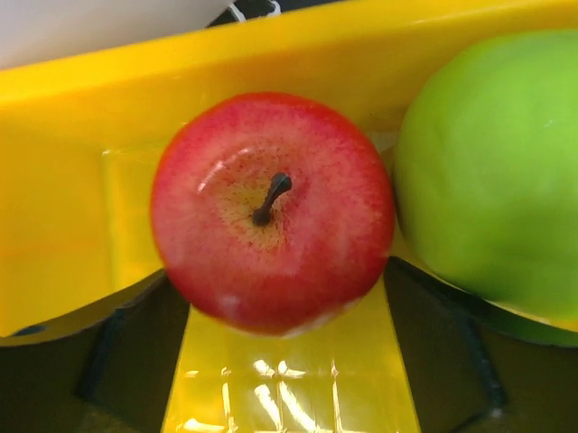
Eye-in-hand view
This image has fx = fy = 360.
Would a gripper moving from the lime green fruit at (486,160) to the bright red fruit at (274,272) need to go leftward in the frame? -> Yes
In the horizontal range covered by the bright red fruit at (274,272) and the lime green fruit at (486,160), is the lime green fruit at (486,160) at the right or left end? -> Right
